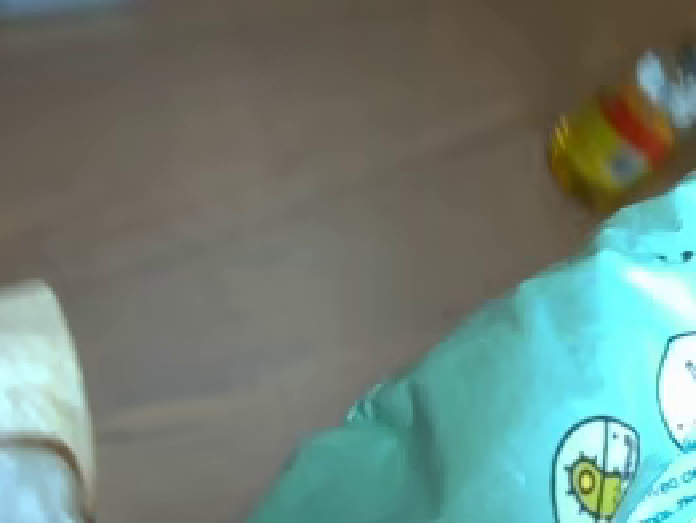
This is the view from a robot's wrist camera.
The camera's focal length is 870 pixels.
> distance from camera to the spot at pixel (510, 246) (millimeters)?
around 517 millimeters
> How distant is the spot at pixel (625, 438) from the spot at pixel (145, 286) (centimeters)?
around 41.5 centimeters
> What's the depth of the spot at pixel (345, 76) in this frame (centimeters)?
around 52.9 centimeters
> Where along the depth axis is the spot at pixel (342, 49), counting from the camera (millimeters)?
around 533 millimeters
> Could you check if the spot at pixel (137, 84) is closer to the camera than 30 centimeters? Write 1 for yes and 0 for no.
0
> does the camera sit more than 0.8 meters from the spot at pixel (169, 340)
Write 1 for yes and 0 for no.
0
